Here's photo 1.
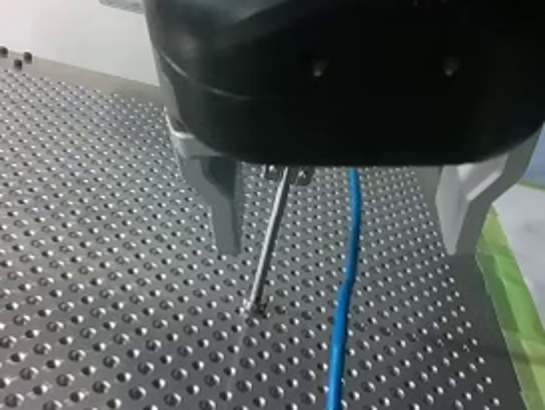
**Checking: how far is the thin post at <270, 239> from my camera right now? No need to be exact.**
Approximately 407 mm.

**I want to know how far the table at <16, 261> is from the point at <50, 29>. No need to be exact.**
Approximately 911 mm.

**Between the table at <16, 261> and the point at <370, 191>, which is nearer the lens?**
The table at <16, 261>.

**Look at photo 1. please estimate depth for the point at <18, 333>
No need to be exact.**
Approximately 367 mm.

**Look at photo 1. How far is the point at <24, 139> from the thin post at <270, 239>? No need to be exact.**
Approximately 297 mm.

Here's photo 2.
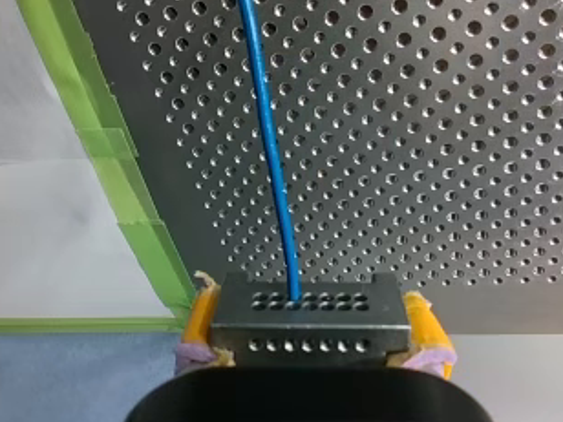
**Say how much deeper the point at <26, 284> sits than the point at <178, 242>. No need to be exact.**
Approximately 96 mm.

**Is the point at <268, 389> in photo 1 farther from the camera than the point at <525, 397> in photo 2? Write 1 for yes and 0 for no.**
0

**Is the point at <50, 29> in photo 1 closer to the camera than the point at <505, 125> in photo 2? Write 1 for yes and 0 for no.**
0

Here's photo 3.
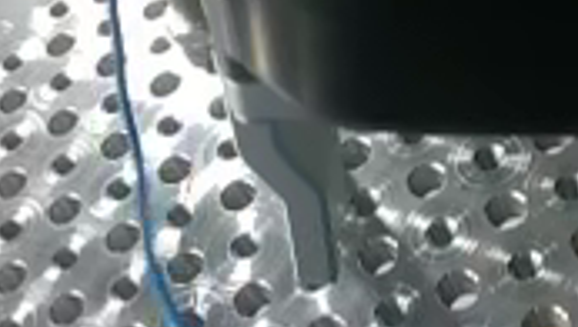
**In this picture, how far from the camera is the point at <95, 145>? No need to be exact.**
Approximately 261 mm.

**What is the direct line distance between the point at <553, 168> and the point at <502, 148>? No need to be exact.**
Approximately 12 mm.

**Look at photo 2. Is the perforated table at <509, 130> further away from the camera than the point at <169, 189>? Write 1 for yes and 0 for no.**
0

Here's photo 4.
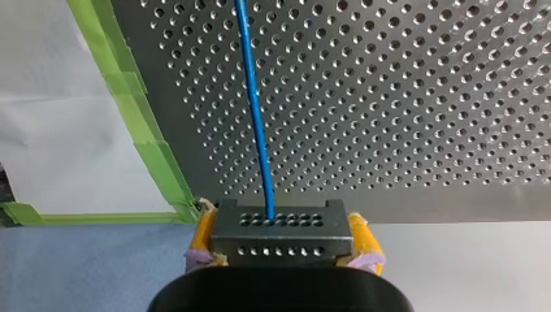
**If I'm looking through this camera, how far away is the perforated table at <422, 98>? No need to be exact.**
Approximately 367 mm.

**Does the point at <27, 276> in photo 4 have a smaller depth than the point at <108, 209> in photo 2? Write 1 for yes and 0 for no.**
0

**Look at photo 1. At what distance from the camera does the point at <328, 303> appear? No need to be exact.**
Approximately 463 mm.

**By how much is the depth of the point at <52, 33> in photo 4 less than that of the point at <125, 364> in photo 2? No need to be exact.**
282 mm.

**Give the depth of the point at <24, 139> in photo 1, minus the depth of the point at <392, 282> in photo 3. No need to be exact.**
373 mm.

